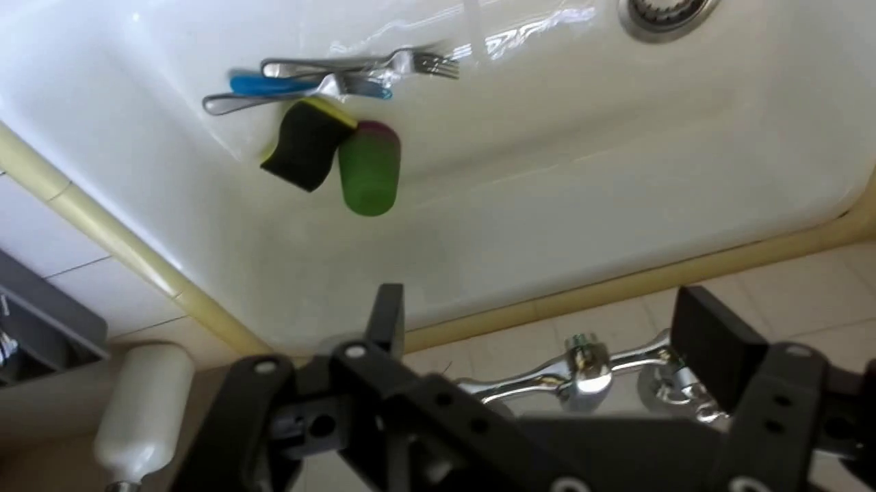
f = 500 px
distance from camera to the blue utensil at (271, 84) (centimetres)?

54.3 cm

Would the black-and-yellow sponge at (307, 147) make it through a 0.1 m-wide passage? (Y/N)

Y

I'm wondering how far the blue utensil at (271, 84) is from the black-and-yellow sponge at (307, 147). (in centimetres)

8.2 cm

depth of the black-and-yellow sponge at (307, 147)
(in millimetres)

597 mm

